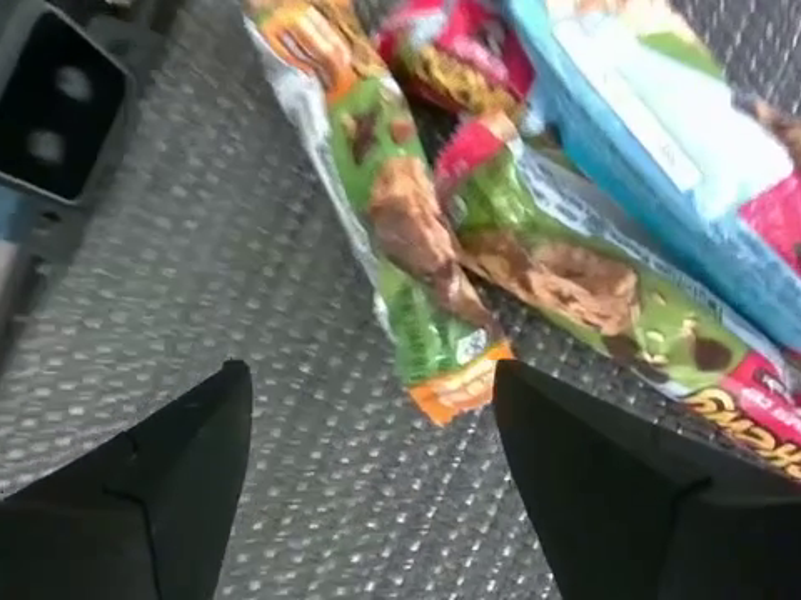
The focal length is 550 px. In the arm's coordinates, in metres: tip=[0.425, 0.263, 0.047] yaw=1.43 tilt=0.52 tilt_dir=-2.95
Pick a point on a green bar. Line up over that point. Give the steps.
Green bar: at (458, 387)
Where the gripper would land: (393, 384)
Gap right in the image ≈ 0.015 m
Gap up in the image ≈ -0.001 m
Image right, in the arm's axes = (cos(yaw), sin(yaw)) = (cos(1.43), sin(1.43)) = (0.140, 0.990)
Image up, in the arm's axes = (-sin(yaw), cos(yaw)) = (-0.990, 0.140)
Move = gap right × image right + gap up × image up = 0.015 × (0.140, 0.990) + (-0.001) × (-0.990, 0.140) = (0.003, 0.015) m
Goal = tip + move = (0.425, 0.263) + (0.003, 0.015) = (0.428, 0.278) m
Distance to move = √(0.003² + 0.015²) = 0.015 m
Lined up already (within 0.02 m)? 0.015 < 0.02, so yes
